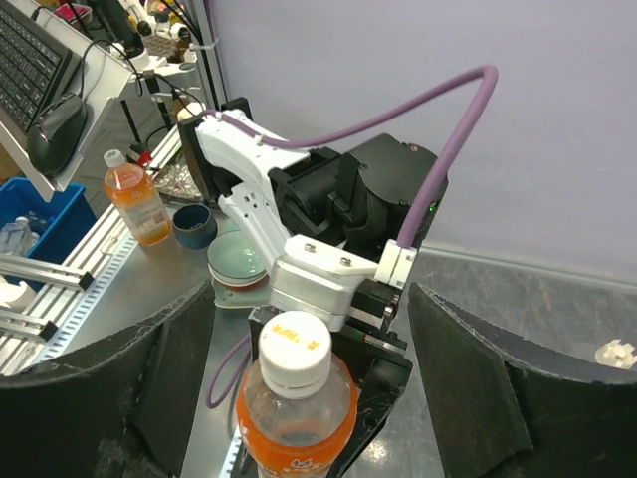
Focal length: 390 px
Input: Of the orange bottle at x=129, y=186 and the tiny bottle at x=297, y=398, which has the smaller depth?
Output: tiny bottle
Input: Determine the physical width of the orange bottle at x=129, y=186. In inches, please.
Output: 3.0
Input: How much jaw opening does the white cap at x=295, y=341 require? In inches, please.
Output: 1.1
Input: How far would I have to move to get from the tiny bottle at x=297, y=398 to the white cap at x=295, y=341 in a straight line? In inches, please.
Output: 1.1
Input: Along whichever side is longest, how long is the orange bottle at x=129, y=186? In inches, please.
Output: 7.9
